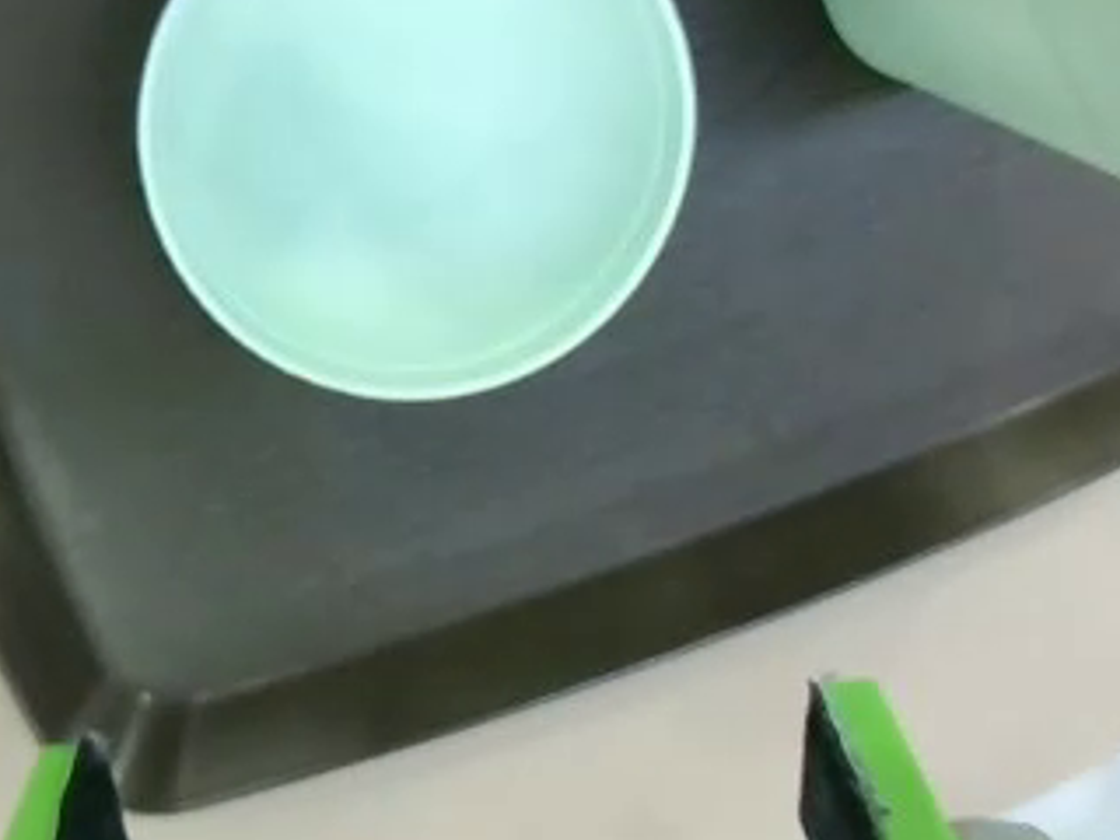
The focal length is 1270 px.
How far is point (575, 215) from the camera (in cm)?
28.4
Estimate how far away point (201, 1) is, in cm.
25.2
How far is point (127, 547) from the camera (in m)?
0.33
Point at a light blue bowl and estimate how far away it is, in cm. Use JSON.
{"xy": [418, 85], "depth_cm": 29.7}
